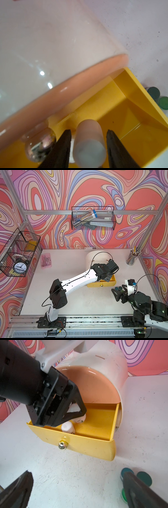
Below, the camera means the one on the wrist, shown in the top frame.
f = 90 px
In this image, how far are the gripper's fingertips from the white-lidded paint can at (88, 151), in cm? 1.7 centimeters
